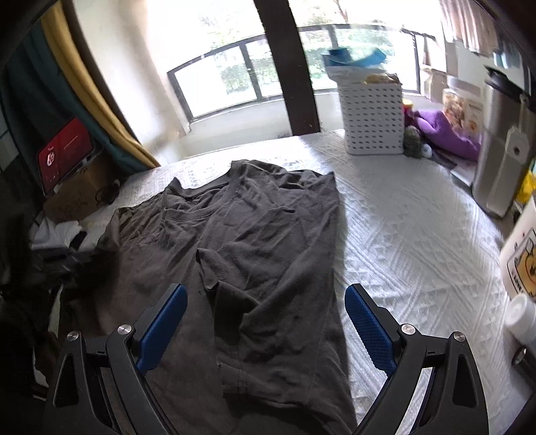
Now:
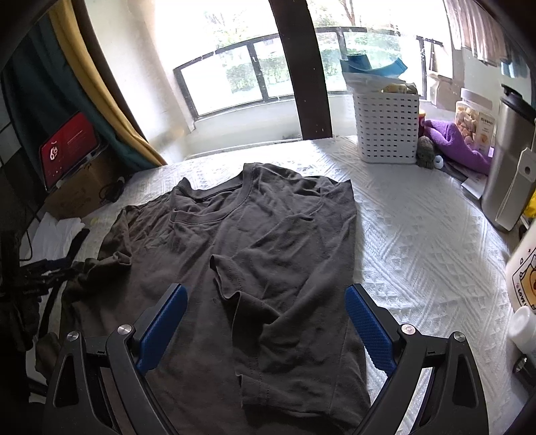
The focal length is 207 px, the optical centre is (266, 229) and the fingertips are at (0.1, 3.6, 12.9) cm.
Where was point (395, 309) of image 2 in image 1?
[378, 298]
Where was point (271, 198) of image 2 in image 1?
[255, 193]
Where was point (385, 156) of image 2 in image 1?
[371, 148]
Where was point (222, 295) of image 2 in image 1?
[205, 286]
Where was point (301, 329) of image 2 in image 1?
[279, 317]
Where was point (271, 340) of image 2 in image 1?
[250, 329]
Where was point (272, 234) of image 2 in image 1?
[255, 227]
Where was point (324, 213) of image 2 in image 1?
[306, 204]
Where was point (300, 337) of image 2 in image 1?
[279, 325]
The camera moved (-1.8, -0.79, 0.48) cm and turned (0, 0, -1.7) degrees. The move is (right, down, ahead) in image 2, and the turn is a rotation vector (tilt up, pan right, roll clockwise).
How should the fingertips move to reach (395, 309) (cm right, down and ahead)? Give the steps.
In image 1: (378, 298)
Lens distortion: too large to triangulate
Depth ≈ 13.9 cm
Right of the camera ≈ 10.8 cm
Down from the camera ≈ 6.7 cm
From the fingertips = (right, down, depth) − fingertips = (10.8, 6.7, 13.9) − (0.1, 3.6, 12.9) = (10.7, 3.1, 1.0) cm
Between the fingers? no
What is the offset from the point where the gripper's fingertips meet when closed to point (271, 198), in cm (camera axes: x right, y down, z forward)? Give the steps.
In image 1: (255, 193)
Lens distortion: small
Without the rotation = (255, 193) rotated by (0, 0, 1.7) degrees = (256, 193)
Disparity in x = 256 − 271 = -15 px
Pixels from centre = 256 − 266 = -10 px
Depth = (focal length × move right − pixels from centre × move ahead) ÷ disparity = (207 × (-1.8) − (-10) × 0.48) ÷ (-15) = (-372.6 − (-4.8)) ÷ (-15) = -367.8 ÷ (-15) = 24.5 cm
Right of the camera = (x − centre x) × depth ÷ focal length = (271 − 266) × 24.5 ÷ 207 = 0.6 cm
Down from the camera = (y − centre y) × depth ÷ focal length = (198 − 229) × 24.5 ÷ 207 = -3.7 cm
From the fingertips = (right, down, depth) − fingertips = (0.6, -3.7, 24.5) − (0.1, 3.6, 12.9) = (0.5, -7.3, 11.6) cm
Between the fingers? no
